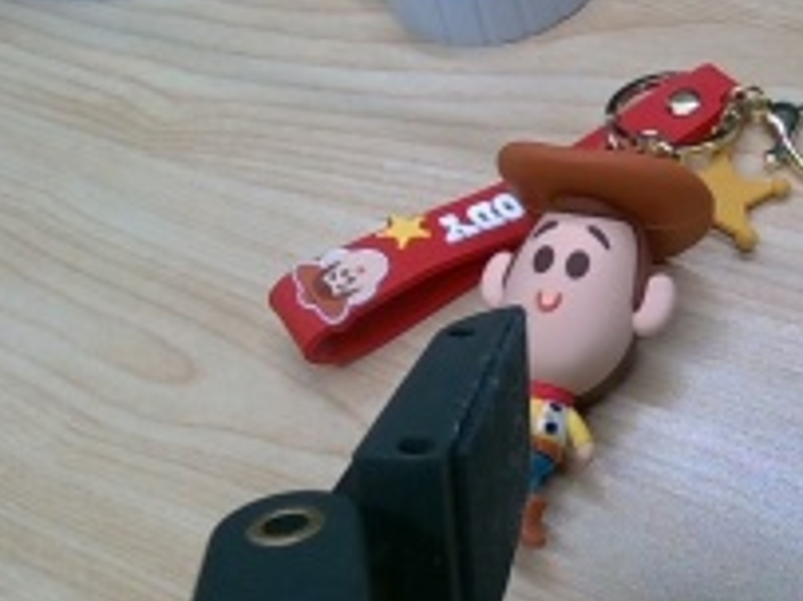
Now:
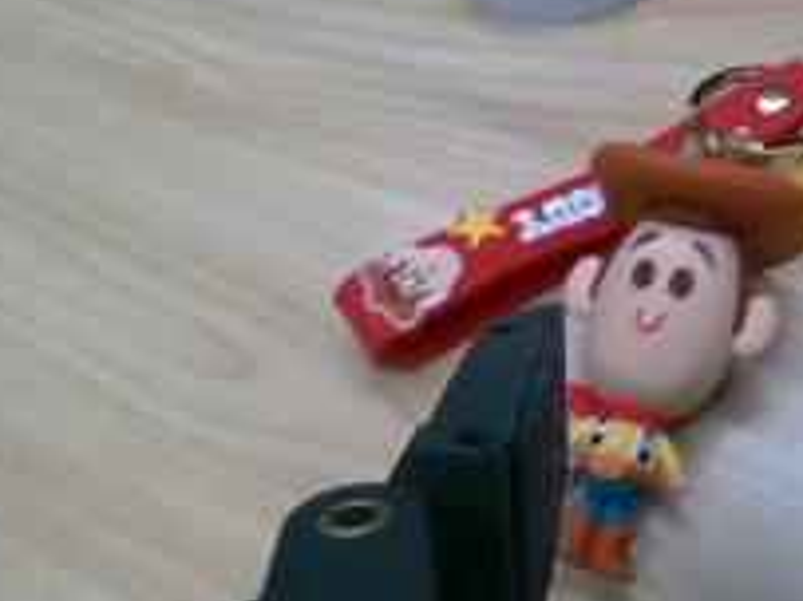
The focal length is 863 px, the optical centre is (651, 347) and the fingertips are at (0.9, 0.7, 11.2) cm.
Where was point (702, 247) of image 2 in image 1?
[597, 231]
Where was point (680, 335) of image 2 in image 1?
[579, 313]
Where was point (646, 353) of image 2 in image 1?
[548, 333]
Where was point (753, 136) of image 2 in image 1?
[662, 136]
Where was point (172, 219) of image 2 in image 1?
[121, 238]
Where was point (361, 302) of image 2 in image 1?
[294, 301]
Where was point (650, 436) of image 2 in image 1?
[557, 409]
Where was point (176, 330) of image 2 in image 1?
[123, 340]
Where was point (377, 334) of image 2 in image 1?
[308, 329]
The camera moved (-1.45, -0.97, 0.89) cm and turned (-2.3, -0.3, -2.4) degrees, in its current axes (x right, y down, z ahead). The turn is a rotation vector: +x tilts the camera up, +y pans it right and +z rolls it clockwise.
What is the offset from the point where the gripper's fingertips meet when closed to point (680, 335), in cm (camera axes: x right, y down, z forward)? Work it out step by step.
In image 1: (579, 313)
Lens distortion: small
Without the rotation = (579, 313) rotated by (2.3, 0.3, 2.4) degrees = (586, 275)
Shift in x = 586 − 680 = -94 px
Pixels from centre = 586 − 651 = -65 px
Depth = (focal length × move right − pixels from centre × move ahead) / shift = (863 × (-1.45) − (-65) × 0.89) / (-94) = (-1251.35 − (-57.85)) / (-94) = -1193.5 / (-94) = 12.7 cm
Right of the camera = (x − centre x) × depth / focal length = (680 − 651) × 12.7 / 863 = 0.4 cm
Down from the camera = (y − centre y) × depth / focal length = (335 − 347) × 12.7 / 863 = -0.2 cm
From the fingertips = (right, down, depth) − fingertips = (0.4, -0.2, 12.7) − (0.9, 0.7, 11.2) = (-0.5, -0.9, 1.5) cm
Between the fingers? no
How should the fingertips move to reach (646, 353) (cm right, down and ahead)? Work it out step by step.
In image 1: (548, 333)
Lens distortion: small
Without the rotation = (548, 333) rotated by (2.3, 0.3, 2.4) degrees = (554, 294)
Shift in x = 554 − 646 = -92 px
Pixels from centre = 554 − 651 = -97 px
Depth = (focal length × move right − pixels from centre × move ahead) / shift = (863 × (-1.45) − (-97) × 0.89) / (-92) = (-1251.35 − (-86.33)) / (-92) = -1165.02 / (-92) = 12.7 cm
Right of the camera = (x − centre x) × depth / focal length = (646 − 651) × 12.7 / 863 = -0.1 cm
Down from the camera = (y − centre y) × depth / focal length = (353 − 347) × 12.7 / 863 = 0.1 cm
From the fingertips = (right, down, depth) − fingertips = (-0.1, 0.1, 12.7) − (0.9, 0.7, 11.2) = (-1.0, -0.6, 1.5) cm
Between the fingers? maybe
